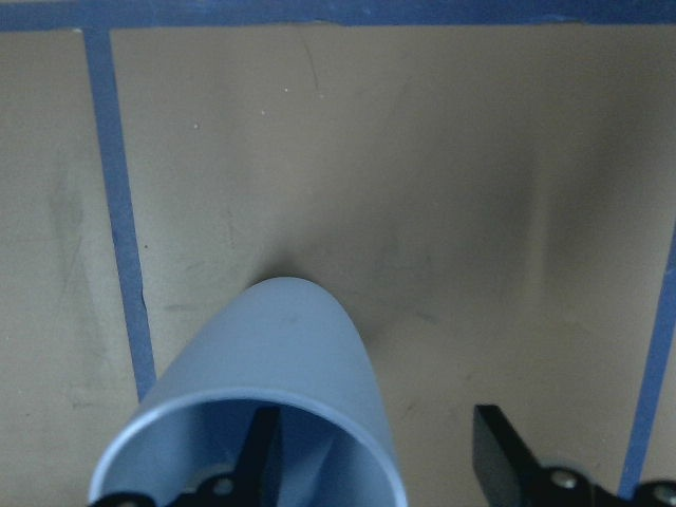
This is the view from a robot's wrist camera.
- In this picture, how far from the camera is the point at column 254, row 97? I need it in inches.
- 7.3 inches
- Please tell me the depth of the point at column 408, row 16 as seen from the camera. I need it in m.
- 0.177 metres
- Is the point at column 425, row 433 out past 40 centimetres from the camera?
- No
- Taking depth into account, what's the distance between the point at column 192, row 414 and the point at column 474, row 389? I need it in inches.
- 5.0 inches
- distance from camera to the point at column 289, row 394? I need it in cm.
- 11.0 centimetres
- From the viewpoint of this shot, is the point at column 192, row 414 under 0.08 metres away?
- No
